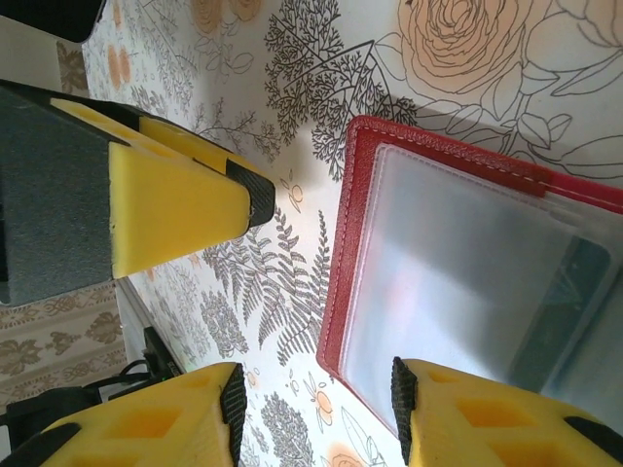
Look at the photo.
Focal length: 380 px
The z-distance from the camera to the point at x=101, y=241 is 10 cm.
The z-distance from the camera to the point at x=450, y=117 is 10 cm.
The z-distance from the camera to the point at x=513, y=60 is 8 cm.
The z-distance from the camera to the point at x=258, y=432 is 26 cm.
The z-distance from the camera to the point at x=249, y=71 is 17 cm.
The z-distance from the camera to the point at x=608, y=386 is 8 cm.
